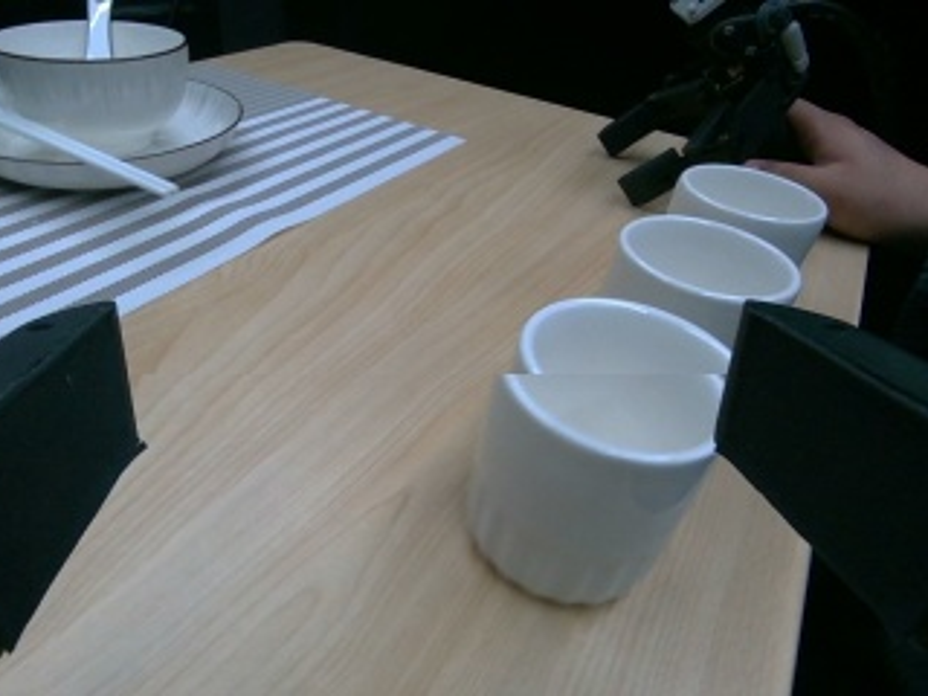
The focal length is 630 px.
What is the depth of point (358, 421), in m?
0.24
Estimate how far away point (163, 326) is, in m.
0.28
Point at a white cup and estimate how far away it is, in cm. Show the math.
Pixel: (703, 195)
Opposite edges: (681, 177), (818, 231)
Apparent span = sqrt((818 - 681)^2 + (231 - 177)^2) = 147 px
Real span ≈ 6.0 cm
Depth = focal length * real span / apparent span = 630 * 6.0 / 147 = 25.7 cm
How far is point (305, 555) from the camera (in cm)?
19.6
